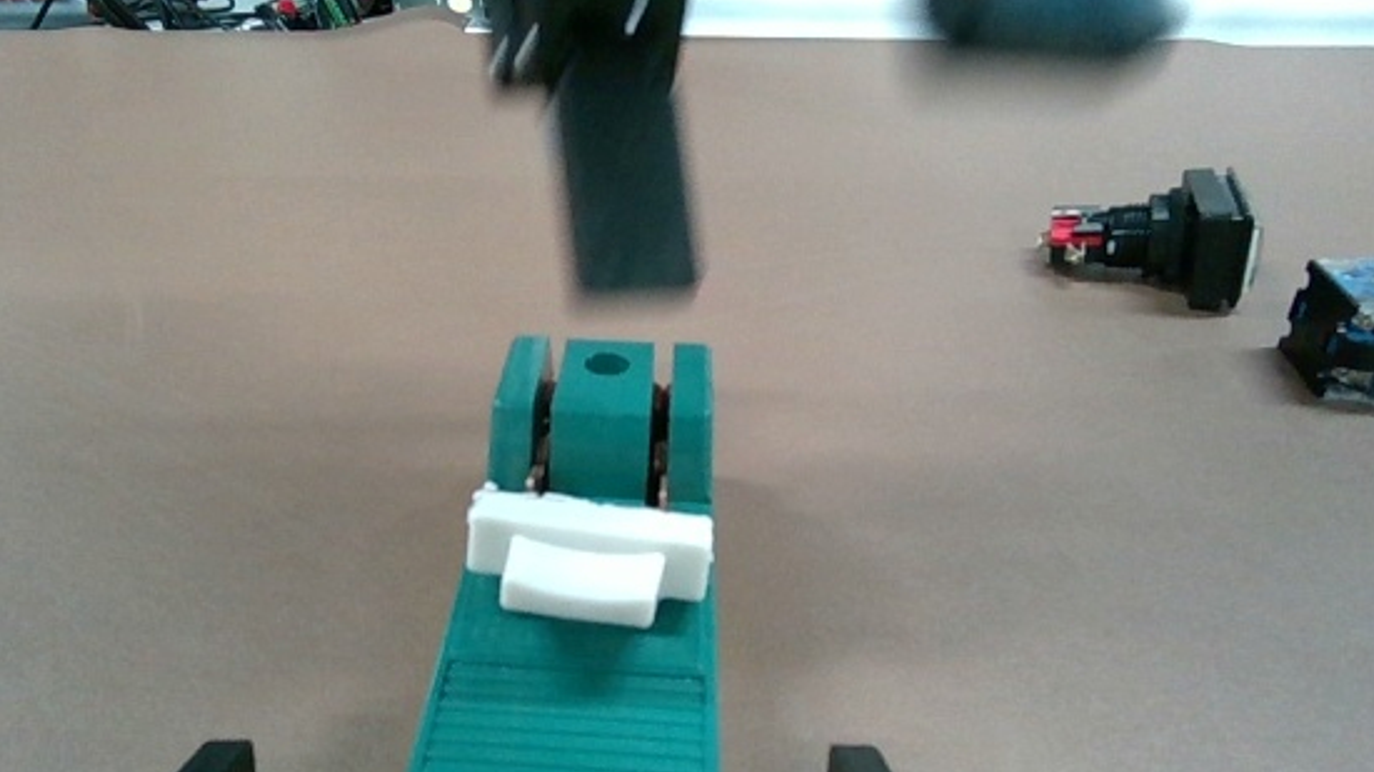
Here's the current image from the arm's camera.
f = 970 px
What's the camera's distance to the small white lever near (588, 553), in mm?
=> Approximately 155mm
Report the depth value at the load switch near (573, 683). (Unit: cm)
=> Approximately 14.4cm
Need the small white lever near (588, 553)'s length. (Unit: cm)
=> Approximately 3.9cm
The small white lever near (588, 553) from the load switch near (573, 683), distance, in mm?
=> Approximately 21mm
